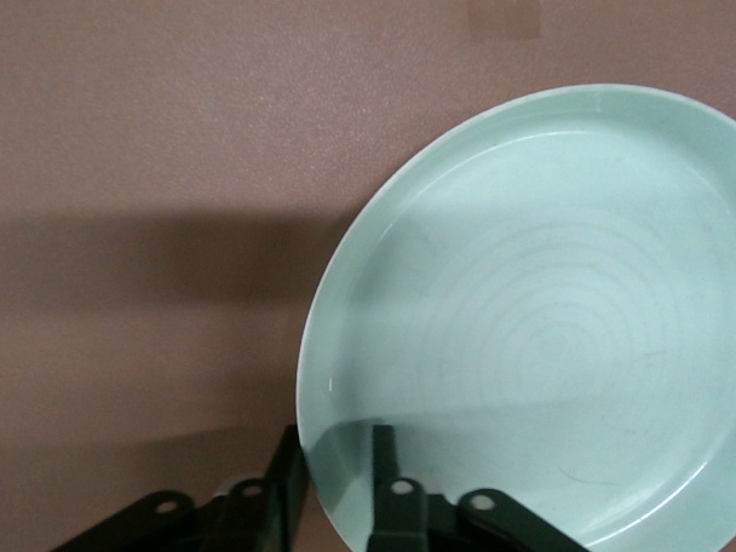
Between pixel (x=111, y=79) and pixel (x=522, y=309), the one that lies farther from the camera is pixel (x=522, y=309).
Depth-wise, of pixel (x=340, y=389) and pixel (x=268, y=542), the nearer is pixel (x=268, y=542).
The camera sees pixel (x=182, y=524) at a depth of 4 in.
